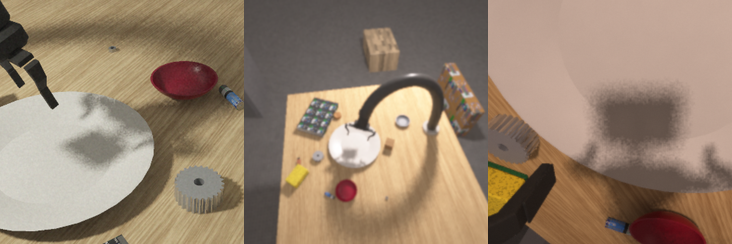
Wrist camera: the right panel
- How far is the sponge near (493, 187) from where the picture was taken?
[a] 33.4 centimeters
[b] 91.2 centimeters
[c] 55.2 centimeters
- [a] 33.4 centimeters
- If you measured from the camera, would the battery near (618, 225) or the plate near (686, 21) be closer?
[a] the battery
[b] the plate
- [b] the plate
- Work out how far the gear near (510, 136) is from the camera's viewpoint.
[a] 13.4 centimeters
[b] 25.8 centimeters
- [b] 25.8 centimeters
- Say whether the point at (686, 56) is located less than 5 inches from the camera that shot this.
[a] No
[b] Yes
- [a] No
